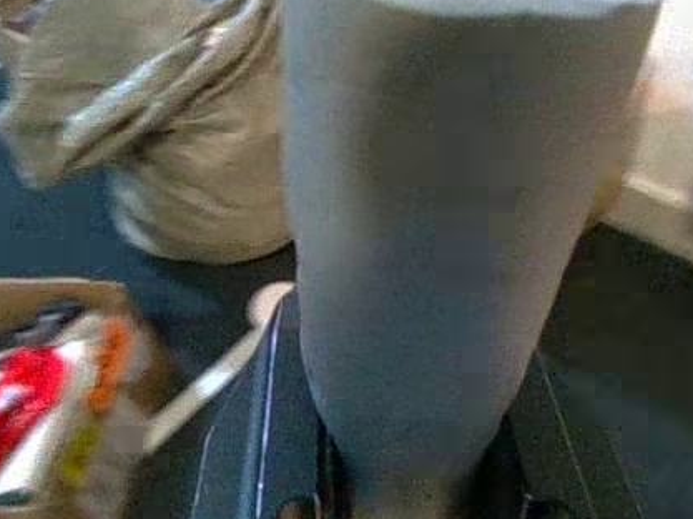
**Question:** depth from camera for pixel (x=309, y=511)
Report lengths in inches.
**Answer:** It's 2.5in away.

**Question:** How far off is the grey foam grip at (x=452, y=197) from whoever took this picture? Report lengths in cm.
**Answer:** Roughly 5.4cm.

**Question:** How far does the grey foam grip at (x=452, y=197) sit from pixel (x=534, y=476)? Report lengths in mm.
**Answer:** They're about 30mm apart.

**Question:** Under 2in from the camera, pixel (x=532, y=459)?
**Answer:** No

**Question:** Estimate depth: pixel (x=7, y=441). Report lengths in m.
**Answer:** Somewhere near 0.827m.

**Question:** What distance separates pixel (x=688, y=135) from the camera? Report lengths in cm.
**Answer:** Around 86.8cm.

